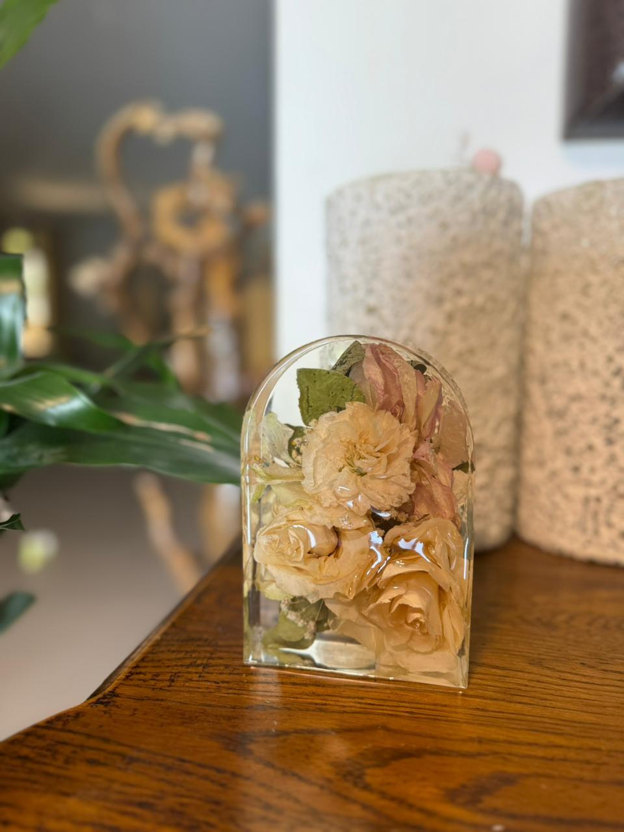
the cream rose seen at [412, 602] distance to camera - 338 millimeters.
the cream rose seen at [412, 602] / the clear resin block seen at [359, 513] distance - 43 millimeters.
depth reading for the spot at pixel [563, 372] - 499 millimeters.
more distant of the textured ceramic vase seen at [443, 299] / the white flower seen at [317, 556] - The textured ceramic vase.
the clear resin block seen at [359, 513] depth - 343 millimeters.
